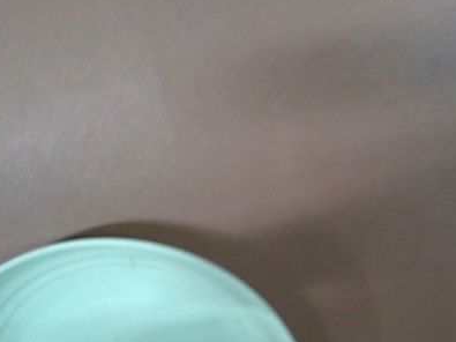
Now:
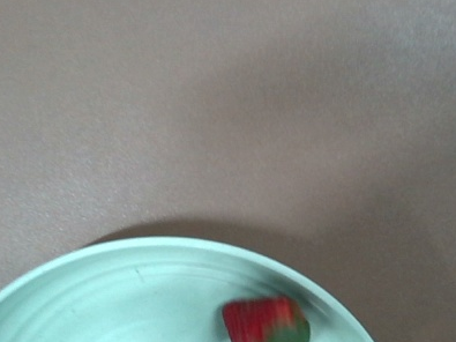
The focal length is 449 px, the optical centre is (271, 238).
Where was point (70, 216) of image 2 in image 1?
[86, 204]
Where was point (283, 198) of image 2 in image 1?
[260, 230]
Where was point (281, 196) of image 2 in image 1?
[258, 228]
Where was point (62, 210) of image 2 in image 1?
[80, 198]
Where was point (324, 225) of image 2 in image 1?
[287, 258]
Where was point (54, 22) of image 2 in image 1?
[107, 48]
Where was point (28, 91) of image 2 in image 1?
[73, 98]
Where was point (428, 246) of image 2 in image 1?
[364, 292]
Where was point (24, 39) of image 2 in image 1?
[79, 55]
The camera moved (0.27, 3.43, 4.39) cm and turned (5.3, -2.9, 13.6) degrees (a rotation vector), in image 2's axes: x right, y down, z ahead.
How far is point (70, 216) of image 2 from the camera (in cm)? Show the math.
Same point in image 1: (86, 204)
Lens distortion: small
Corrected for the turn = (86, 204) rotated by (-5.3, 2.9, -13.6) degrees = (114, 286)
Parallax in y = 286 − 216 = 70 px
Pixels from centre = 286 − 238 = 48 px
Depth = (focal length × move down − pixels from centre × move ahead) / parallax = (449 × 3.43 − 48 × 4.39) / 70 = (1540.07 − 210.72) / 70 = 1329.35 / 70 = 19.0 cm
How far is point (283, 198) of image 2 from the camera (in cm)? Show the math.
Same point in image 1: (260, 230)
Lens distortion: small
Corrected for the turn = (260, 230) rotated by (-5.3, 2.9, -13.6) degrees = (286, 271)
Parallax in y = 271 − 198 = 73 px
Pixels from centre = 271 − 238 = 33 px
Depth = (focal length × move down − pixels from centre × move ahead) / parallax = (449 × 3.43 − 33 × 4.39) / 73 = (1540.07 − 144.87) / 73 = 1395.2 / 73 = 19.1 cm
